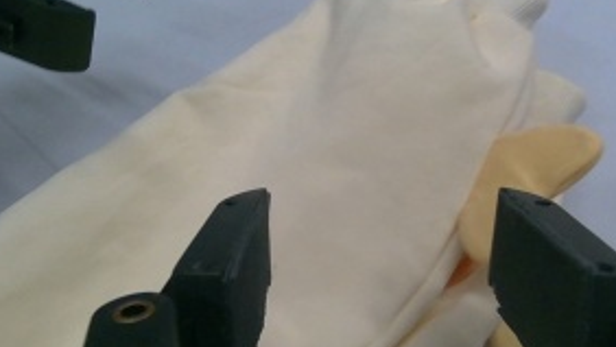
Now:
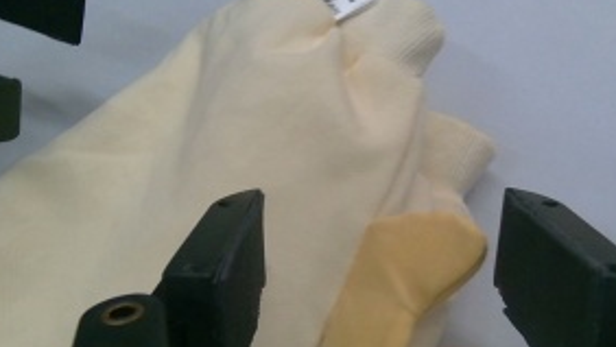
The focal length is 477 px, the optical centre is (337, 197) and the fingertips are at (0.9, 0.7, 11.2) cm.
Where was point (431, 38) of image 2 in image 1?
[537, 2]
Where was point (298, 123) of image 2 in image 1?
[433, 59]
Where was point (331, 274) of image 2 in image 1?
[461, 179]
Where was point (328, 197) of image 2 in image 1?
[460, 118]
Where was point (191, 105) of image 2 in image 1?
[326, 52]
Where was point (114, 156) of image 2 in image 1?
[258, 91]
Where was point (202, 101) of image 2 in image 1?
[340, 46]
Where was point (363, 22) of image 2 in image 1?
out of view
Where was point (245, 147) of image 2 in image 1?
[388, 77]
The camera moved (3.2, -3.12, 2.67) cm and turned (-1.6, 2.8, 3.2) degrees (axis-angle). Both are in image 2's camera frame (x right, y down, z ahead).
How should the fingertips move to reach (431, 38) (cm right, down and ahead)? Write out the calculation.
Match in image 1: (537, 2)
Lens distortion: small
With the camera's turn undone = (537, 2) rotated by (1.6, -2.8, -3.2) degrees = (501, -20)
Parallax in x = 501 − 431 = 70 px
Pixels from centre = 501 − 337 = 164 px
Depth = (focal length × move right − pixels from centre × move ahead) ÷ parallax = (477 × 3.2 − 164 × 2.67) ÷ 70 = (1526.4 − 437.88) ÷ 70 = 1088.52 ÷ 70 = 15.6 cm
Right of the camera = (x − centre x) × depth ÷ focal length = (431 − 337) × 15.6 ÷ 477 = 3.1 cm
Down from the camera = (y − centre y) × depth ÷ focal length = (38 − 197) × 15.6 ÷ 477 = -5.2 cm
Offset = (right, down, depth) − fingertips = (3.1, -5.2, 15.6) − (0.9, 0.7, 11.2) = (2.2, -5.9, 4.4) cm
Between the fingers? no
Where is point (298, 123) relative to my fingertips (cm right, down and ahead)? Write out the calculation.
Match in image 1: (433, 59)
Lens distortion: small
With the camera's turn undone = (433, 59) rotated by (1.6, -2.8, -3.2) degrees = (401, 41)
Parallax in x = 401 − 298 = 103 px
Pixels from centre = 401 − 337 = 64 px
Depth = (focal length × move right − pixels from centre × move ahead) ÷ parallax = (477 × 3.2 − 64 × 2.67) ÷ 103 = (1526.4 − 170.88) ÷ 103 = 1355.52 ÷ 103 = 13.2 cm
Right of the camera = (x − centre x) × depth ÷ focal length = (298 − 337) × 13.2 ÷ 477 = -1.1 cm
Down from the camera = (y − centre y) × depth ÷ focal length = (123 − 197) × 13.2 ÷ 477 = -2.0 cm
Offset = (right, down, depth) − fingertips = (-1.1, -2.0, 13.2) − (0.9, 0.7, 11.2) = (-2.0, -2.7, 2.0) cm
Between the fingers? no
